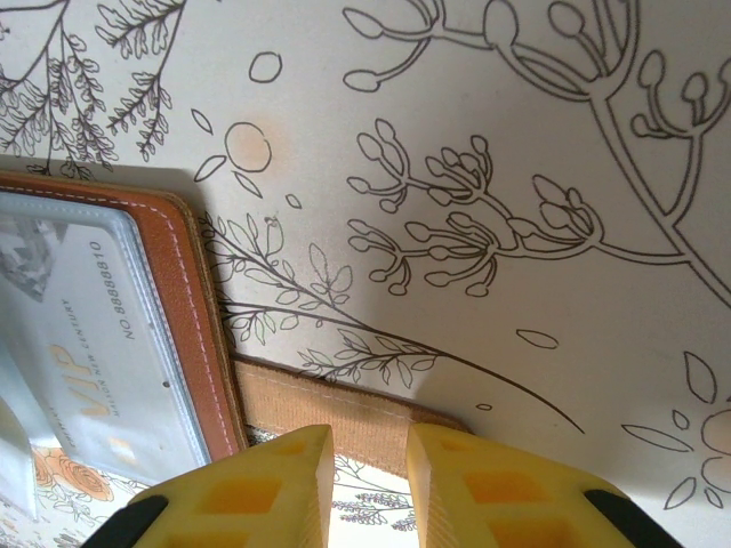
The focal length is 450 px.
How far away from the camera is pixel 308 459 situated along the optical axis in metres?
0.07

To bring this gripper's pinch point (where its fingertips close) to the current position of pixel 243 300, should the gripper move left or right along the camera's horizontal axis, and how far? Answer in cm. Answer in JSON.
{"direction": "left", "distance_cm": 2.8}

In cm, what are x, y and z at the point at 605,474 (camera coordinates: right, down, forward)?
(4.5, 3.8, 8.4)

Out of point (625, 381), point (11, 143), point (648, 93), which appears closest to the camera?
point (648, 93)

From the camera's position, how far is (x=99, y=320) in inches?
4.10

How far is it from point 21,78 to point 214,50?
0.05 meters

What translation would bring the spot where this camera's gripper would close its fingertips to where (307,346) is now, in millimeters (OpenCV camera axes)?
(-14, -20, 2)

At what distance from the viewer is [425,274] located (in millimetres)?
76

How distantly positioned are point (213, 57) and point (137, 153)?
0.090 ft

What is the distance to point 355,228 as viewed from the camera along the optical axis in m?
0.08

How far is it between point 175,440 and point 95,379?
0.03 m

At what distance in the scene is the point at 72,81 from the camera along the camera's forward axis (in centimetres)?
8.2

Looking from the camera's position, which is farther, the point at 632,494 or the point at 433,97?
the point at 632,494

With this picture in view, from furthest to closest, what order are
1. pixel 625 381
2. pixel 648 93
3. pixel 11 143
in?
pixel 11 143 > pixel 625 381 > pixel 648 93

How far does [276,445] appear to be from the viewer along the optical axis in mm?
80

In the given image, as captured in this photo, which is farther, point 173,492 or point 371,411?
point 371,411

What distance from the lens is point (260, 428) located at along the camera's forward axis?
114mm

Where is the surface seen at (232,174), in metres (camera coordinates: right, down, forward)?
(-0.025, -0.018, 0.080)

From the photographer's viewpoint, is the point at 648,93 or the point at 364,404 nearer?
the point at 648,93

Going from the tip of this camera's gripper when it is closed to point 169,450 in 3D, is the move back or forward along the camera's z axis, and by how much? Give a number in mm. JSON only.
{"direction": "forward", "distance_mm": 31}

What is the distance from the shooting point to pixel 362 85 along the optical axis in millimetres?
64

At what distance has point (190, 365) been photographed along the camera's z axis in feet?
0.34

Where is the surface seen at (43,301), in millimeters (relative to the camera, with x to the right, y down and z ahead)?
(-80, 7, 109)

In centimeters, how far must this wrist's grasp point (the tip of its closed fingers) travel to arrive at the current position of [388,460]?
1.4

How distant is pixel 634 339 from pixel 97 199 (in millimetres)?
100

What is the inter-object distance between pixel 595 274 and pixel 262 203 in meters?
0.06
